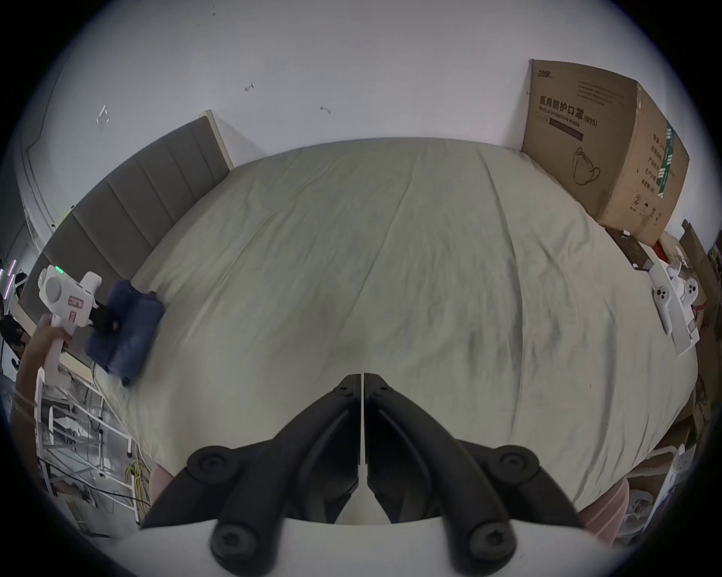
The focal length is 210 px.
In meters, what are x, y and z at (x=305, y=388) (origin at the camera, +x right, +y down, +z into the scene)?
(-0.061, 0.110, 0.216)

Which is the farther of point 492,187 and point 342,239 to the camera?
point 492,187

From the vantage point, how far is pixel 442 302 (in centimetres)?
26.1

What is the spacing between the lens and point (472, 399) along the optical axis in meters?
0.185

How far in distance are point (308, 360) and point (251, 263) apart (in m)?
0.226

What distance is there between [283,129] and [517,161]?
1026mm

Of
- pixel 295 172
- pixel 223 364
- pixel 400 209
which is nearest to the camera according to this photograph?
pixel 223 364

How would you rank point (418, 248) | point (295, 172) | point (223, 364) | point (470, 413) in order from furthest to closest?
point (295, 172)
point (418, 248)
point (223, 364)
point (470, 413)

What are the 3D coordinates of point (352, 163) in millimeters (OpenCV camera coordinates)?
(-27, -392, 591)

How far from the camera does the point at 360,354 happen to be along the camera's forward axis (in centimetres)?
23.4

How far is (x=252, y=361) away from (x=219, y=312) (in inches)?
4.70

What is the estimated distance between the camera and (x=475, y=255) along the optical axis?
303mm

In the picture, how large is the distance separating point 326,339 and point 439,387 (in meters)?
0.141

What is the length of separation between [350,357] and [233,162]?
1.243 meters

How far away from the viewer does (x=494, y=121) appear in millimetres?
631

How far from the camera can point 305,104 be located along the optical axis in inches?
27.22

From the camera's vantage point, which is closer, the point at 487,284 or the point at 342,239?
the point at 487,284

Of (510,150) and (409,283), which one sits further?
(510,150)

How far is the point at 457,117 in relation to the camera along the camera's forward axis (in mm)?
665

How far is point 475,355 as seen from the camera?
213 millimetres

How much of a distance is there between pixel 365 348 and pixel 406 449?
0.183 m

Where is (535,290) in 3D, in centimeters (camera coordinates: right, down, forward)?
(26.0, 0.2, 24.9)

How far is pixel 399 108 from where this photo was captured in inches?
26.83
